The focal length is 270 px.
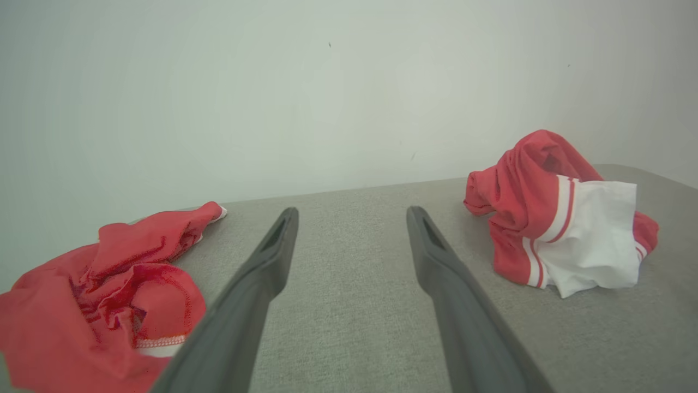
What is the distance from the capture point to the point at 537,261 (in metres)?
0.25

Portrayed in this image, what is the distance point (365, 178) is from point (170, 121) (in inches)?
17.23

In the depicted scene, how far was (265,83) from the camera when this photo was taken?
0.53 meters

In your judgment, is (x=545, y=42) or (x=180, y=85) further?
(x=545, y=42)

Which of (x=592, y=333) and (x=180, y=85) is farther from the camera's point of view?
(x=180, y=85)

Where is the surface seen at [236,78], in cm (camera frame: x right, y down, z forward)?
(-22.6, -25.9, 51.9)

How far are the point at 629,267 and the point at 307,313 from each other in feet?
0.93

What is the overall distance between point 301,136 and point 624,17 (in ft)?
2.68

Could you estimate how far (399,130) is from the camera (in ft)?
2.02

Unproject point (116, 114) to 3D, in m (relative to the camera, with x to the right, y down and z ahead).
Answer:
(-0.469, -0.187, 0.509)

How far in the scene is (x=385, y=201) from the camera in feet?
1.37

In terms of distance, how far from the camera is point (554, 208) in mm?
223

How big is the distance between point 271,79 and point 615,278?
1.948 feet

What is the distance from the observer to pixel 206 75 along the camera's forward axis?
1.669 feet

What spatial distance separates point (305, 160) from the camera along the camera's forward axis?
610 mm

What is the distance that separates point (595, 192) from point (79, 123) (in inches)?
32.63

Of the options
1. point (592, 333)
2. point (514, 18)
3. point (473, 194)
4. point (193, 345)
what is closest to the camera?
point (193, 345)

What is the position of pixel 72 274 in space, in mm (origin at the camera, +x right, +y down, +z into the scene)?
(-274, 66, 246)

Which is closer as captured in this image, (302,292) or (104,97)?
(302,292)

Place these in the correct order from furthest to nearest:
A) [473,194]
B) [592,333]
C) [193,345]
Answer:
[473,194] → [592,333] → [193,345]

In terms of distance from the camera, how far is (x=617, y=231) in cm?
22.8

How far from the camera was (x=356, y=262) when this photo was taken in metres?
0.29

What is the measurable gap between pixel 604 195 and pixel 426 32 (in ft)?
1.56
